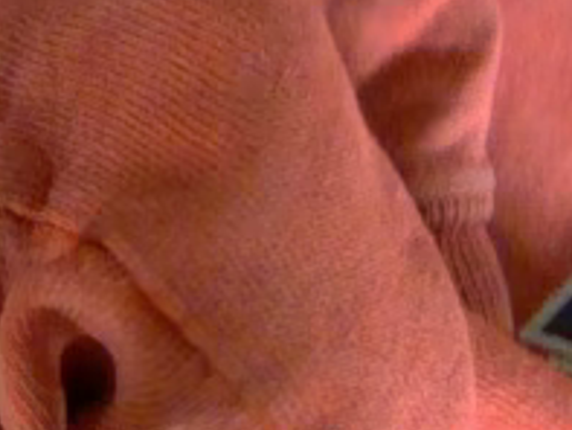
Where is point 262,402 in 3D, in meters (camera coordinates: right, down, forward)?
(-0.003, 0.020, 0.102)

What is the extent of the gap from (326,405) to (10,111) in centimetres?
4.6

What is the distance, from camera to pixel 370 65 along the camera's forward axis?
0.119 meters

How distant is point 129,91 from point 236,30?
0.50 inches

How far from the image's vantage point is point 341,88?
0.107m

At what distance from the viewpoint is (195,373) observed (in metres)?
0.099

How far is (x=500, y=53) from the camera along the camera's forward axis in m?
0.125

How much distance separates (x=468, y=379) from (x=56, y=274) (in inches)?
2.04

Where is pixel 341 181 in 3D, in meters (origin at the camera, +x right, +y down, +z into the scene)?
(0.005, -0.004, 0.106)

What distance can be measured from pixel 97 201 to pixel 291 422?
32mm

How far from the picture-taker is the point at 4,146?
0.093 meters

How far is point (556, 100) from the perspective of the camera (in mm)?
129

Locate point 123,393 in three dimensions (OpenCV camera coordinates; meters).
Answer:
(-0.017, 0.018, 0.096)

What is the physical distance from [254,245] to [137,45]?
0.94 inches

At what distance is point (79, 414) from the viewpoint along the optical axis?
9.8 cm

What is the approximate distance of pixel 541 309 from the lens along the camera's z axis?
134 millimetres

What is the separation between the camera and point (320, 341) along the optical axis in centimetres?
10.5

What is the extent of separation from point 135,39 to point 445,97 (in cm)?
4.3
